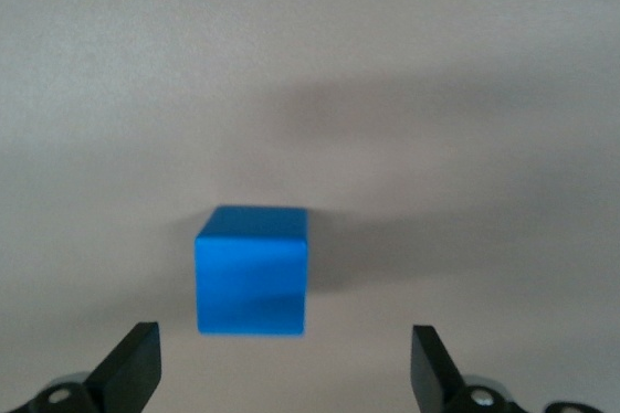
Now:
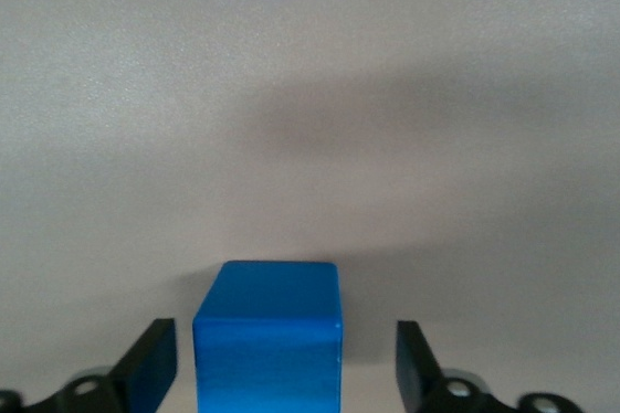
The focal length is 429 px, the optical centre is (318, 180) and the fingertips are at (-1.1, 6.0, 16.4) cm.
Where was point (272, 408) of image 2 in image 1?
[253, 310]
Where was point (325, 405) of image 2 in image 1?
[294, 309]
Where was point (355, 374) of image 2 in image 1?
[322, 303]
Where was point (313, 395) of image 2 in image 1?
[285, 301]
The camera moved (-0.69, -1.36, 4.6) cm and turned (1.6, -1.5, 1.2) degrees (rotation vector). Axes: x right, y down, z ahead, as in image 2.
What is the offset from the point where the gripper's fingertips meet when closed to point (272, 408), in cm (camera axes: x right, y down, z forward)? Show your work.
Match in image 1: (253, 310)
Lens distortion: small
With the camera's turn undone = (253, 310) rotated by (-1.6, 1.5, -1.2) degrees = (267, 324)
Disparity in y = 324 - 408 = -84 px
Pixels from centre = 324 - 180 = 144 px
Depth = (focal length * move down - pixels from centre * move ahead) / disparity = (429 * (-1.36) - 144 * 4.6) / (-84) = (-583.44 - 662.4) / (-84) = -1245.84 / (-84) = 14.8 cm
Right of the camera = (x - centre x) * depth / focal length = (272 - 318) * 14.8 / 429 = -1.6 cm
Down from the camera = (y - centre y) * depth / focal length = (408 - 180) * 14.8 / 429 = 7.9 cm
Offset = (right, down, depth) - fingertips = (-1.6, 7.9, 14.8) - (-1.1, 6.0, 16.4) = (-0.5, 1.9, -1.6) cm
Between the fingers? maybe
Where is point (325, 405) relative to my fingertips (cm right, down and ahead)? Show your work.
Match in image 1: (294, 309)
Lens distortion: small
With the camera's turn undone = (294, 309) rotated by (-1.6, 1.5, -1.2) degrees = (308, 322)
Disparity in y = 322 - 405 = -83 px
Pixels from centre = 322 - 180 = 142 px
Depth = (focal length * move down - pixels from centre * move ahead) / disparity = (429 * (-1.36) - 142 * 4.6) / (-83) = (-583.44 - 653.2) / (-83) = -1236.64 / (-83) = 14.9 cm
Right of the camera = (x - centre x) * depth / focal length = (325 - 318) * 14.9 / 429 = 0.2 cm
Down from the camera = (y - centre y) * depth / focal length = (405 - 180) * 14.9 / 429 = 7.8 cm
Offset = (right, down, depth) - fingertips = (0.2, 7.8, 14.9) - (-1.1, 6.0, 16.4) = (1.3, 1.8, -1.5) cm
Between the fingers? maybe
